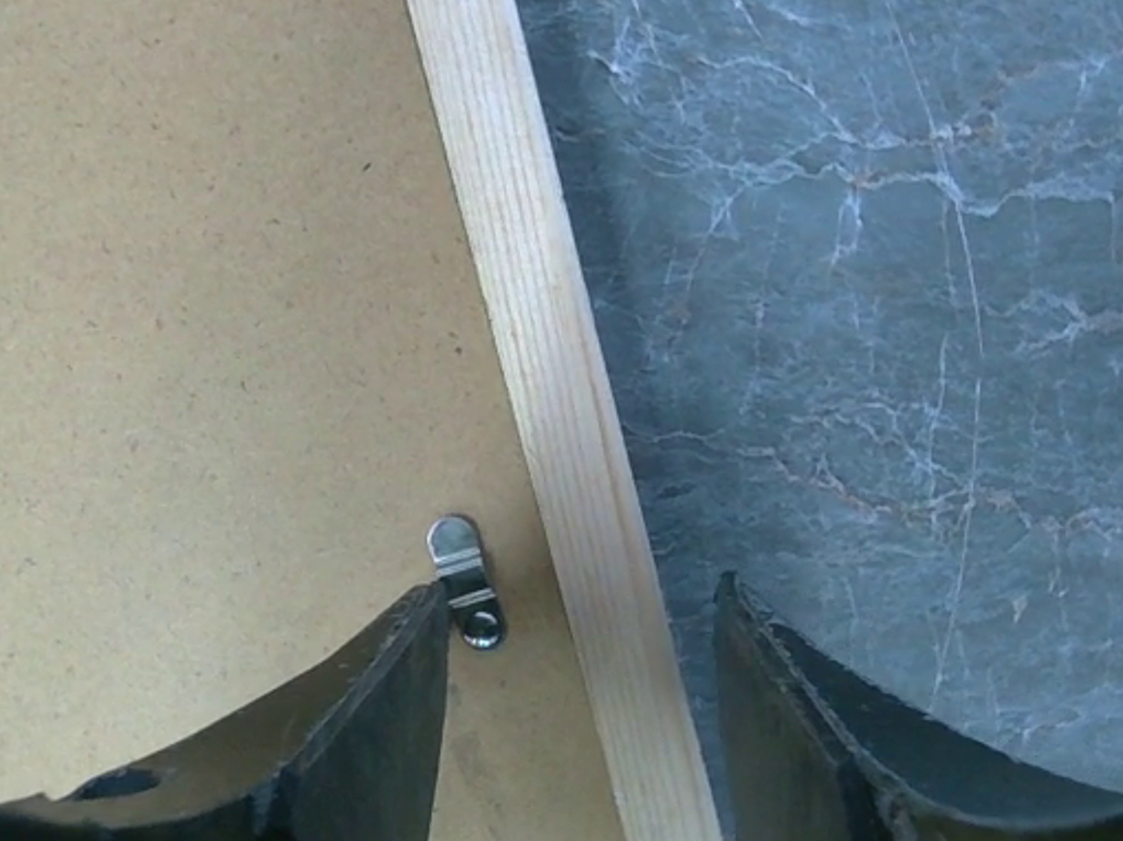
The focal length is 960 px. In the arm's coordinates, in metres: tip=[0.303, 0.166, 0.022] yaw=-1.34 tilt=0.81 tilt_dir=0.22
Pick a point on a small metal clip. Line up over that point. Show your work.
Small metal clip: at (454, 547)
Going straight down, the gripper lands at: (579, 595)
Error right in the image ≈ -0.021 m
Error up in the image ≈ 0.008 m
Image right, in the arm's axes = (cos(yaw), sin(yaw)) = (cos(-1.34), sin(-1.34)) = (0.229, -0.973)
Image up, in the arm's axes = (-sin(yaw), cos(yaw)) = (0.973, 0.229)
Move = error right × image right + error up × image up = -0.021 × (0.229, -0.973) + 0.008 × (0.973, 0.229) = (0.003, 0.022) m
New position = tip + move = (0.303, 0.166) + (0.003, 0.022) = (0.306, 0.188) m
Distance to move = √(0.003² + 0.022²) = 0.022 m
Already lined up (within 0.02 m)? 0.022 ≥ 0.02, so no
